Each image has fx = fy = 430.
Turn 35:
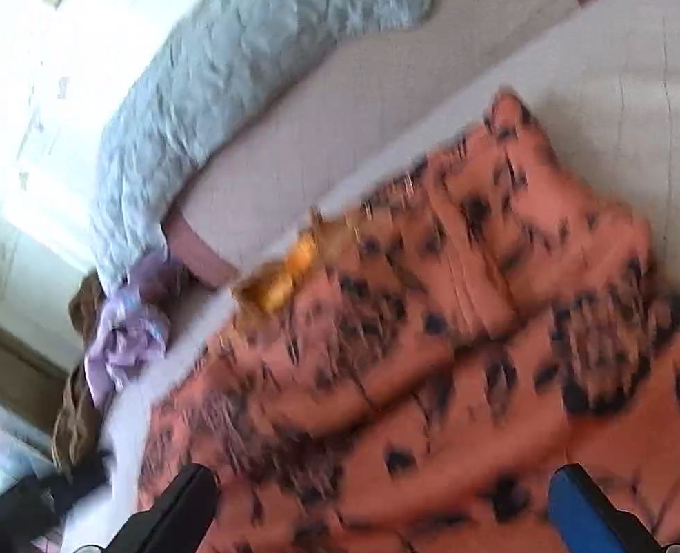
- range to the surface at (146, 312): 64 cm
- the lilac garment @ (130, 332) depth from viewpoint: 64 cm
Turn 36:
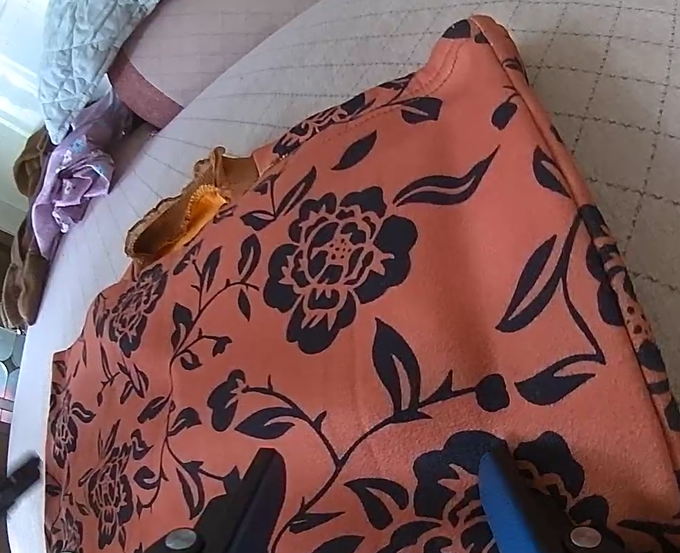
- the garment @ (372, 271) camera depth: 15 cm
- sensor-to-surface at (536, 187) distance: 12 cm
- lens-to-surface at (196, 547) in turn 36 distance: 7 cm
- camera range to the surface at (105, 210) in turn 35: 58 cm
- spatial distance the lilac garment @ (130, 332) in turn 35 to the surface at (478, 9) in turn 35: 68 cm
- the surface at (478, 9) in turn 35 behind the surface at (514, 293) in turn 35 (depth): 21 cm
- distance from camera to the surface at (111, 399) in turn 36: 26 cm
